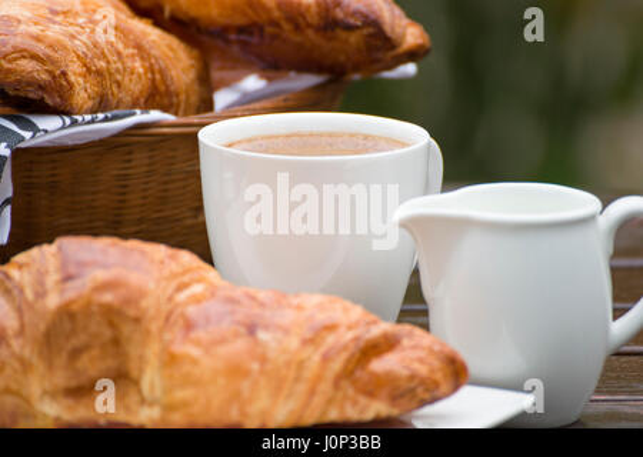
- Longest side of the cup rim at x=310, y=157 — how long? I need it in millimeters. Leave out the unit.
= 88
- Can you estimate how wide the white coffee cup actually is? I need it in millimeters. Leave out the unit.
= 84
- Give the depth of the cup rim at x=310, y=157 relative to the camera. I need it in millimeters. Leave out the unit.
= 548
